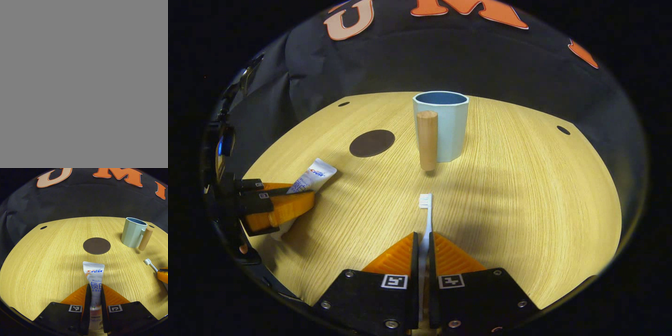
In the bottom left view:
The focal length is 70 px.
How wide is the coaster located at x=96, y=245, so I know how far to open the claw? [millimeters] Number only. 88
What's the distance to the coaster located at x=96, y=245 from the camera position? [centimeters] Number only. 23.2
